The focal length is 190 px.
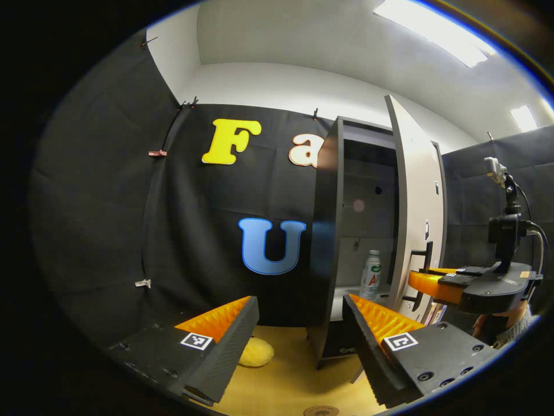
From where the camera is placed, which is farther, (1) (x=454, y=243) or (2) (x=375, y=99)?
(2) (x=375, y=99)

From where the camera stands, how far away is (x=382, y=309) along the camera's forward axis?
0.321 ft

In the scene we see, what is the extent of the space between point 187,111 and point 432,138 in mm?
2114

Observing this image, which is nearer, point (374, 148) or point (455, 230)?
point (374, 148)

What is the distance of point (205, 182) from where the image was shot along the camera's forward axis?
0.869 meters

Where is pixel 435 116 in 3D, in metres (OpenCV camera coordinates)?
(1.757, -1.226, 1.261)

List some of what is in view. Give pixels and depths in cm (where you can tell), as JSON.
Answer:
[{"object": "cabinet door", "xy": [420, 208]}, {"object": "bottle", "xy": [371, 274], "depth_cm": 55.1}, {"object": "wooden table", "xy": [290, 381]}, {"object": "small round coaster", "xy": [320, 411]}]

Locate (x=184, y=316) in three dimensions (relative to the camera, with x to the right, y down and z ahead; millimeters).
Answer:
(-542, 678, 775)

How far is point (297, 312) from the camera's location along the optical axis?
0.824 metres

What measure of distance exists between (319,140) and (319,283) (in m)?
0.860

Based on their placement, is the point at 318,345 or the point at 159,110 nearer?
the point at 318,345

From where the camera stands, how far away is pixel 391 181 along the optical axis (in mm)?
736

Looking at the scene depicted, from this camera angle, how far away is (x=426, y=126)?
49.08 inches

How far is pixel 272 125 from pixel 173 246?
35.16 inches

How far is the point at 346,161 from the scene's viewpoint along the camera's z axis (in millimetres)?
746

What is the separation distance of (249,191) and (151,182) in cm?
52.7

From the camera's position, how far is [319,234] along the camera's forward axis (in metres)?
0.613

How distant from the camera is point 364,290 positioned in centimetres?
55.3
